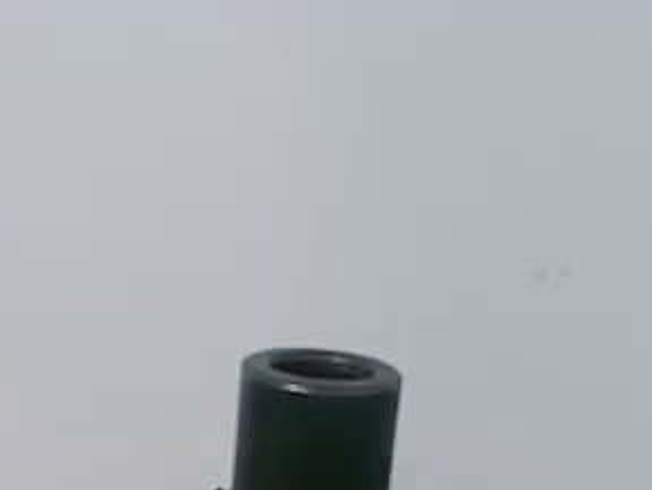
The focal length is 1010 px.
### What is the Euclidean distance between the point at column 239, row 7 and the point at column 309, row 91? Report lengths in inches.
Estimated: 1.6 inches.

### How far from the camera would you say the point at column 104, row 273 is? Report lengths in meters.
0.414 meters or so.

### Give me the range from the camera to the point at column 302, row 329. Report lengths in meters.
The camera is 0.417 meters from the point at column 302, row 329.

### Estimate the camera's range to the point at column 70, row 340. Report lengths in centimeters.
That's 42.1 centimeters.

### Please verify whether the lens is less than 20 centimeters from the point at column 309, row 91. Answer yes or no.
No

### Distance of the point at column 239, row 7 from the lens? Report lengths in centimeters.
Maybe 39.0 centimeters.

